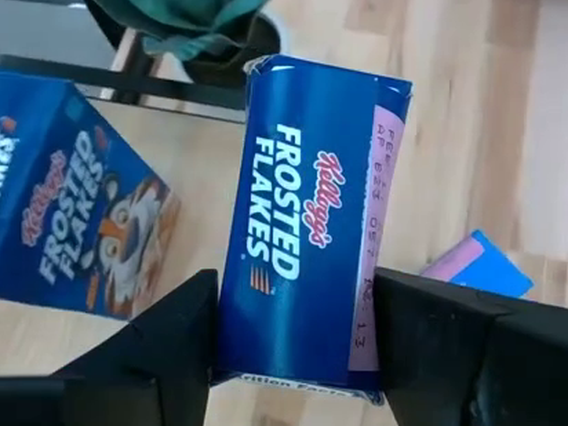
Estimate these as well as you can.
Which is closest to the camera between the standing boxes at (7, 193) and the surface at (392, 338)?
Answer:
surface at (392, 338)
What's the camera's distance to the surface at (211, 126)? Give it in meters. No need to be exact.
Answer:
0.27
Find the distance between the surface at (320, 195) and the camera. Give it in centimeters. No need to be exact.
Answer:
10
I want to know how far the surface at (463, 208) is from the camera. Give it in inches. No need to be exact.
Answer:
16
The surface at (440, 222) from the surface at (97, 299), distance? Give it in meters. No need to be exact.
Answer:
0.30
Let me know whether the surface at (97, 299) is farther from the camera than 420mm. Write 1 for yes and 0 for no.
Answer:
0
